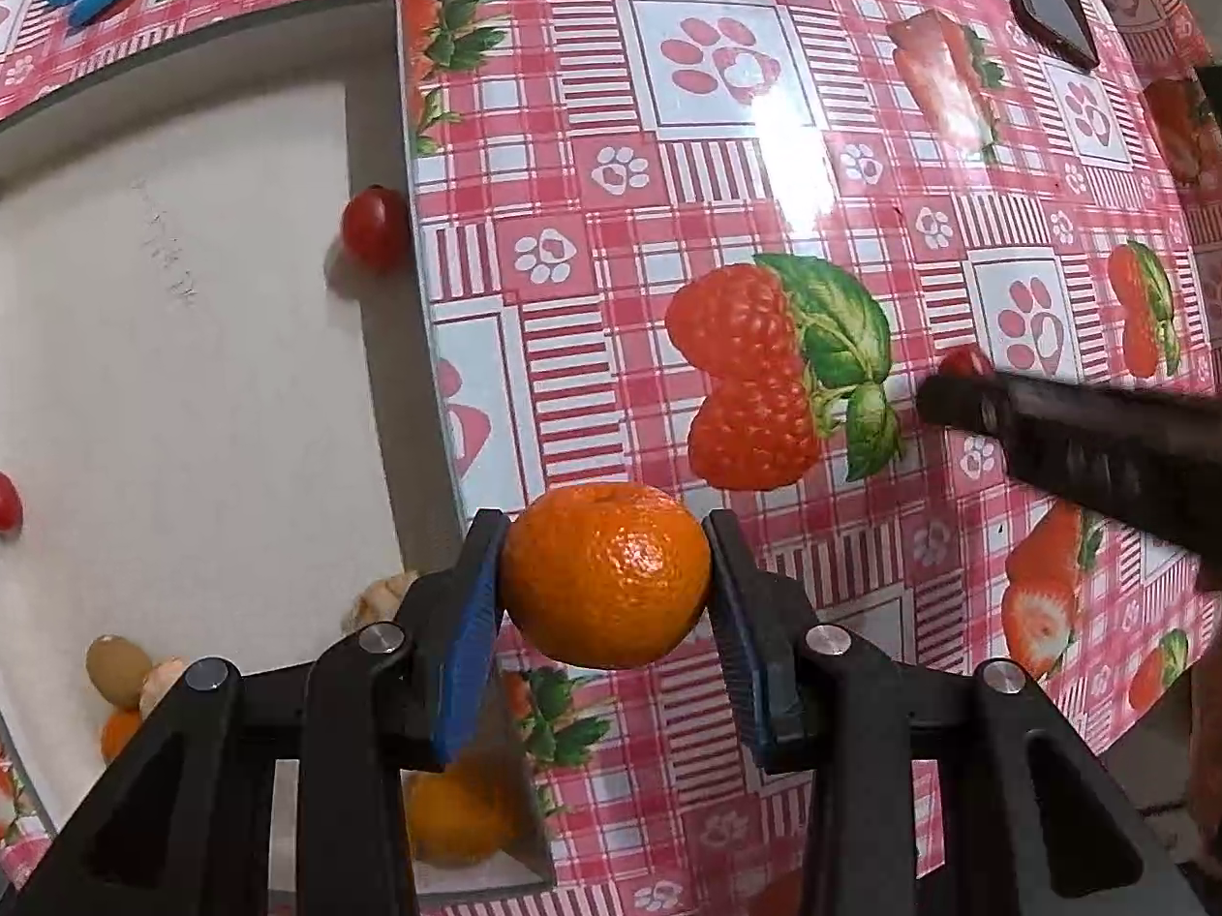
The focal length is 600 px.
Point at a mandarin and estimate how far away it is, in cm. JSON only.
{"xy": [602, 568], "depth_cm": 9.6}
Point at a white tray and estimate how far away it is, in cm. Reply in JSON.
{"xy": [215, 434], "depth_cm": 16.3}
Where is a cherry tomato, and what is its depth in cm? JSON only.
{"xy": [377, 219], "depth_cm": 16.1}
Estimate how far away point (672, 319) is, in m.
0.195
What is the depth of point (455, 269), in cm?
18.5
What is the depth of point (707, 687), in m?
0.183
